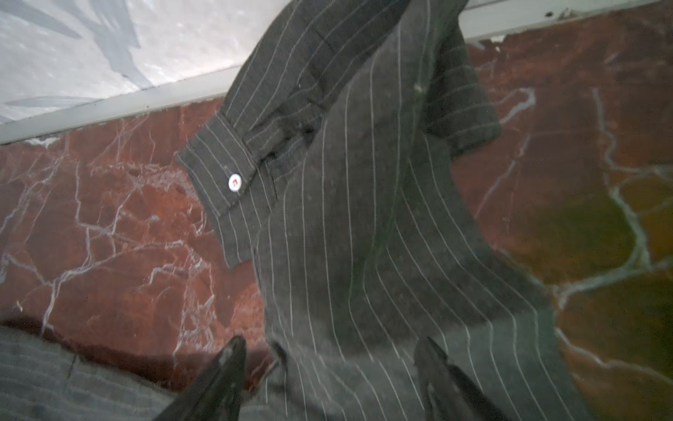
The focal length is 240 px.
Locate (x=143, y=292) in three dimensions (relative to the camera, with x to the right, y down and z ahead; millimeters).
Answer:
(-155, 63, 200)

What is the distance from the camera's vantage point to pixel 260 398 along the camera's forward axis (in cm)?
14.9

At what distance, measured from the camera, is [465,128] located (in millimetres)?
139

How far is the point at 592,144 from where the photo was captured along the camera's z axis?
13.2 cm

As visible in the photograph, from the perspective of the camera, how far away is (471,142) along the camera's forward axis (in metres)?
0.138

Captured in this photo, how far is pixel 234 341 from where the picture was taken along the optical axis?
89 mm

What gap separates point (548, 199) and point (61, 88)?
40.9 cm

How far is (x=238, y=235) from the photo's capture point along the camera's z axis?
181mm

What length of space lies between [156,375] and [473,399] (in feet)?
0.769

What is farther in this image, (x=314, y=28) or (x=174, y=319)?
(x=174, y=319)

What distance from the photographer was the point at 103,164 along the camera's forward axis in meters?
0.217

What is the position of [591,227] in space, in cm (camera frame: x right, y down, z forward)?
(14.5, 0.8, 13.0)

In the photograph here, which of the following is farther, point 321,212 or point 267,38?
point 267,38

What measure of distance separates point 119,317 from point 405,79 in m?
0.274

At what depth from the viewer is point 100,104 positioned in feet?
0.759

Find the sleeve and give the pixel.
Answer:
(364, 219)

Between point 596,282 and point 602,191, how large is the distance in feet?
0.153

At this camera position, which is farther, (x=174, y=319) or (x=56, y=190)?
(x=56, y=190)
